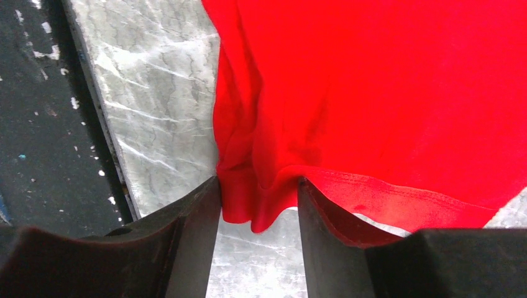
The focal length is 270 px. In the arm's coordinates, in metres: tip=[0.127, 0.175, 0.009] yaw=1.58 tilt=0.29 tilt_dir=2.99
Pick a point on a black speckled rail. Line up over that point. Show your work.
Black speckled rail: pixel (63, 190)
Spot straight below the gripper: (257, 181)
Gap right in the image ≈ -0.109 m
Gap up in the image ≈ -0.003 m
Image right, in the arm's axes = (cos(yaw), sin(yaw)) = (cos(1.58), sin(1.58)) = (-0.009, 1.000)
Image up, in the arm's axes = (-sin(yaw), cos(yaw)) = (-1.000, -0.009)
Move = gap right × image right + gap up × image up = -0.109 × (-0.009, 1.000) + (-0.003) × (-1.000, -0.009) = (0.004, -0.109) m
Goal = tip + move = (0.127, 0.175) + (0.004, -0.109) = (0.131, 0.066) m
Distance to move = √(0.004² + (-0.109)²) = 0.109 m
Lined up before the move (within 0.02 m)? 0.109 ≥ 0.02, so no
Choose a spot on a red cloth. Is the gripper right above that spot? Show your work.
Red cloth: pixel (372, 88)
Spot straight below the gripper: (257, 181)
Gap right in the image ≈ 0.053 m
Gap up in the image ≈ 0.053 m
Image right, in the arm's axes = (cos(yaw), sin(yaw)) = (cos(1.58), sin(1.58)) = (-0.009, 1.000)
Image up, in the arm's axes = (-sin(yaw), cos(yaw)) = (-1.000, -0.009)
Move = gap right × image right + gap up × image up = 0.053 × (-0.009, 1.000) + 0.053 × (-1.000, -0.009) = (-0.053, 0.053) m
Goal = tip + move = (0.127, 0.175) + (-0.053, 0.053) = (0.074, 0.228) m
Distance to move = √((-0.053)² + 0.053²) = 0.075 m
Lined up (within 0.02 m)? 0.075 ≥ 0.02, so no
